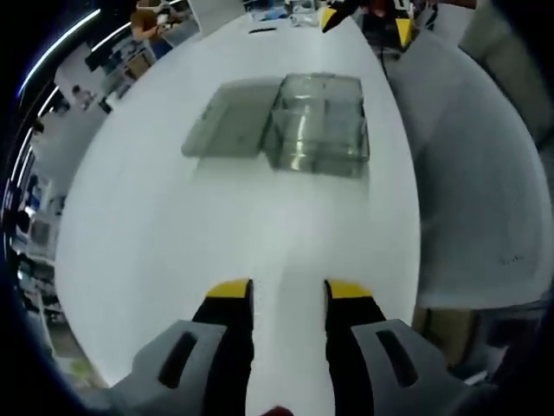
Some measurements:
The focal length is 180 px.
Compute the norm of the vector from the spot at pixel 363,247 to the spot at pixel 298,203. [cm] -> I'd say 9 cm.
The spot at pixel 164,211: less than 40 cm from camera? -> Yes.
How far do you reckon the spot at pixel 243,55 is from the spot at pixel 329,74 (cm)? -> Somewhere around 28 cm.
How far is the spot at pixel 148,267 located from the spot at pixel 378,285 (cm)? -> My estimate is 31 cm.
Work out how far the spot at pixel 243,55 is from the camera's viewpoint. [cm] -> About 40 cm from the camera.
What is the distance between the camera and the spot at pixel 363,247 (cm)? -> 18 cm from the camera.
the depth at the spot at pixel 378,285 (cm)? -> About 16 cm.
